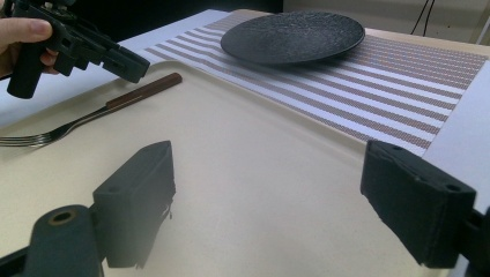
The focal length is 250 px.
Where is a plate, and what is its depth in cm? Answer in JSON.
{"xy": [292, 36], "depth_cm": 39.9}
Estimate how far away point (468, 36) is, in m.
1.125
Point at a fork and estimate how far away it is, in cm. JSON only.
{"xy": [87, 118], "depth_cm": 28.5}
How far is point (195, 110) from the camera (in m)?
0.278
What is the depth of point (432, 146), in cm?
20.4
